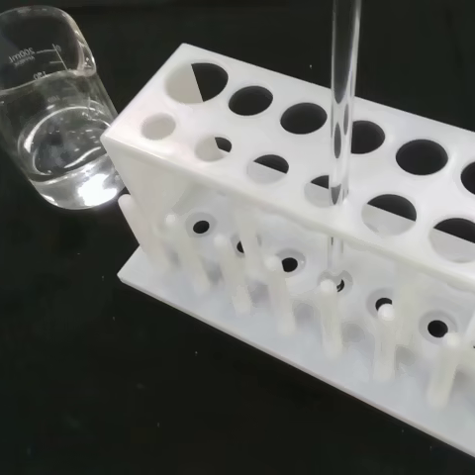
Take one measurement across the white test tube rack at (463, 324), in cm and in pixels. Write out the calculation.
True size ≈ 13.3 cm
Edges: (293, 364), (416, 116)
Size in the image = √((416 − 293)² + (364 − 116)²) = 277 px
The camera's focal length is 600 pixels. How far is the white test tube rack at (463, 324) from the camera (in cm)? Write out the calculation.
Depth = focal length × true size ÷ size in the image = 600 × 13.3 ÷ 277 = 28.8 cm
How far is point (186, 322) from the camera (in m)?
0.32
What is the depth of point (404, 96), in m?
0.40
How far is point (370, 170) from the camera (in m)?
0.25
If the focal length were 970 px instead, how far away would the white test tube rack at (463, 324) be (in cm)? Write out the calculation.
Depth = focal length × true size ÷ size in the image = 970 × 13.3 ÷ 277 = 46.6 cm
